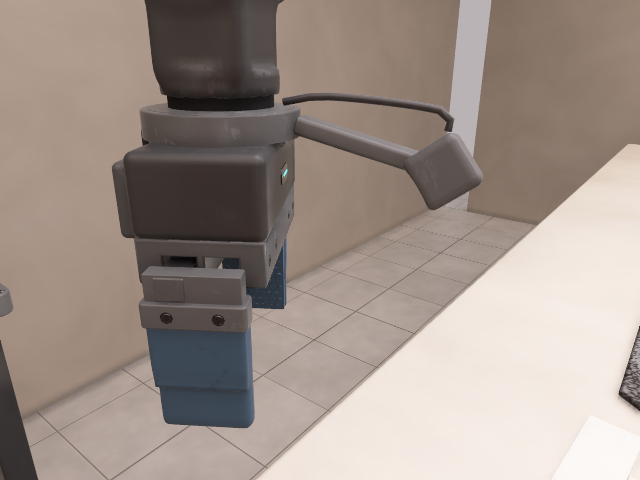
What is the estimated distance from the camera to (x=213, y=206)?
181mm

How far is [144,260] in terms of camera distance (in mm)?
191

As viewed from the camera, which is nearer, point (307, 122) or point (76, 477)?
point (307, 122)

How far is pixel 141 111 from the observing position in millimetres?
198

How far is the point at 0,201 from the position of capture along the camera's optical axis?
1.352m

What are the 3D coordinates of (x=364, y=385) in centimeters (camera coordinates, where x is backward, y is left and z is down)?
(-55.3, -5.1, 16.7)

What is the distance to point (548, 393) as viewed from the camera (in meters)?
0.541

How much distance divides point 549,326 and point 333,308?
1.590 metres

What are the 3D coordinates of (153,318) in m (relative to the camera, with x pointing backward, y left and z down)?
(-0.183, 0.063, 0.030)

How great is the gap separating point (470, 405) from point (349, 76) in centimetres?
223.3

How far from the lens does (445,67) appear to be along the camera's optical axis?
10.998 feet

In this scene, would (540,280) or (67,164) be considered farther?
(67,164)

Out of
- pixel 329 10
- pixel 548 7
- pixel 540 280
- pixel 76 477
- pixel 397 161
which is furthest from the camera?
pixel 548 7

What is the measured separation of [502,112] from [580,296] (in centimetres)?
281.9

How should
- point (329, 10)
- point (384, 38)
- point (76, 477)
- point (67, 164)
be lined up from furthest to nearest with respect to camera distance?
point (384, 38), point (329, 10), point (67, 164), point (76, 477)

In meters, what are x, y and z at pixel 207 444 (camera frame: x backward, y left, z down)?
(-1.448, 0.339, 0.616)

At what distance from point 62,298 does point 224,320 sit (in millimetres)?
1597

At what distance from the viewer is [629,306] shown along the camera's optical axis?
2.396 ft

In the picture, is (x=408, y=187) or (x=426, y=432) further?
(x=408, y=187)

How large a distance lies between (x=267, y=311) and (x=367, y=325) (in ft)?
1.519

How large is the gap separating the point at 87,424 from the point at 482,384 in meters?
1.404

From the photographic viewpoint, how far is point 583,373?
1.887 feet

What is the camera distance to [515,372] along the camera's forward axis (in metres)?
0.576
